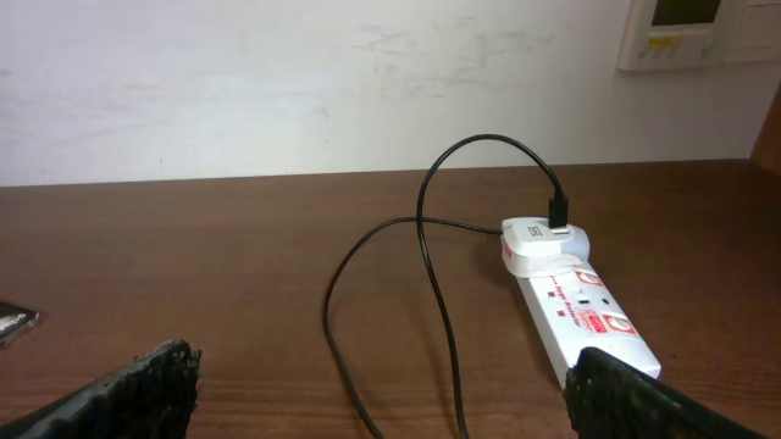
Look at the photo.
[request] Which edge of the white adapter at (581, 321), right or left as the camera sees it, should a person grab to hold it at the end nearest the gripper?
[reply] left
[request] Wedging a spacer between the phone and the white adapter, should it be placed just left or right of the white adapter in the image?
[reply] left
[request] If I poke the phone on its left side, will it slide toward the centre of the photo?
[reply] yes
